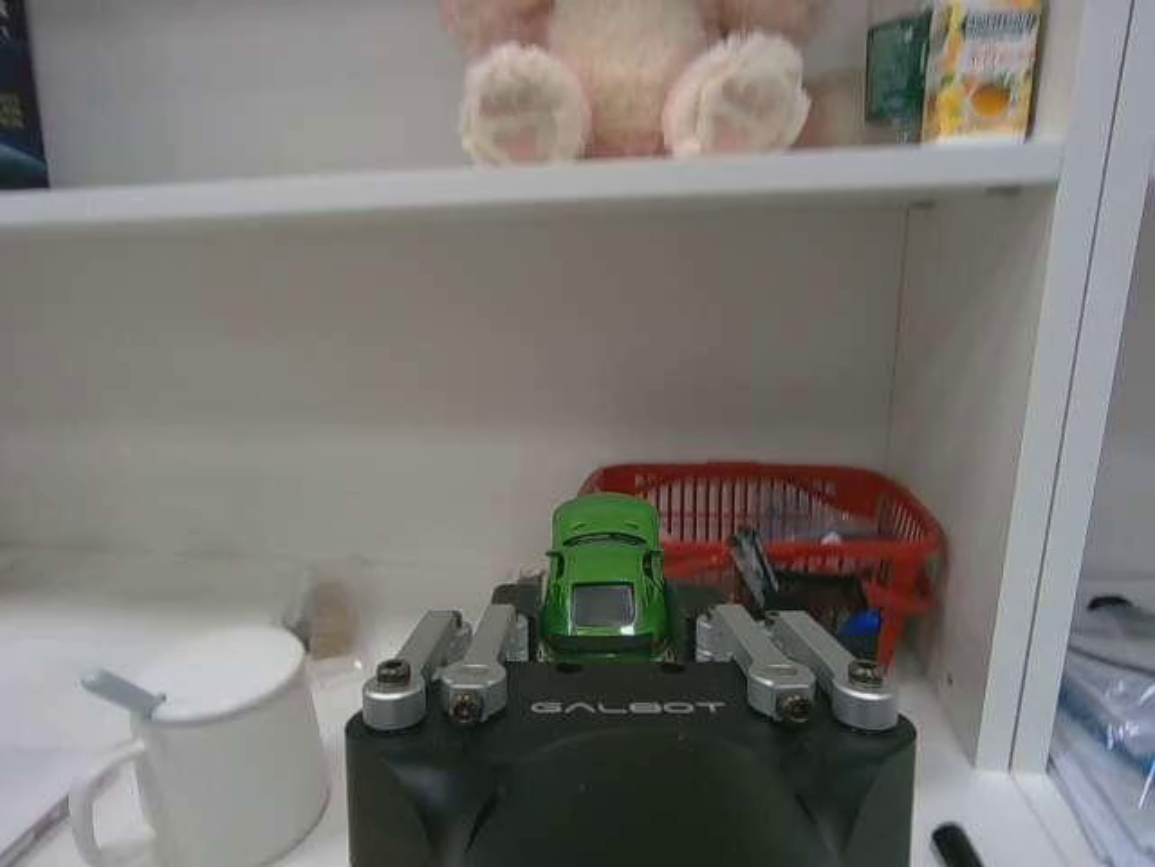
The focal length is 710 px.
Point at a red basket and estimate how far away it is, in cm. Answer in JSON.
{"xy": [708, 501], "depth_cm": 62.5}
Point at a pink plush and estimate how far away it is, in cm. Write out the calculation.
Position in the image: (571, 80)
Edge pixels: (466, 82), (802, 82)
Apparent size = 802 - 466 = 336 px
True size ≈ 17.3 cm
Distance from the camera = focal length * true size / apparent size = 710 * 17.3 / 336 = 36.6 cm
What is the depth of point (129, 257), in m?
0.669
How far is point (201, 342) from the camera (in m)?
0.678
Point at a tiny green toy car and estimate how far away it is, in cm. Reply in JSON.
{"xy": [603, 609], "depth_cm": 17.9}
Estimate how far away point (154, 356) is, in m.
0.692
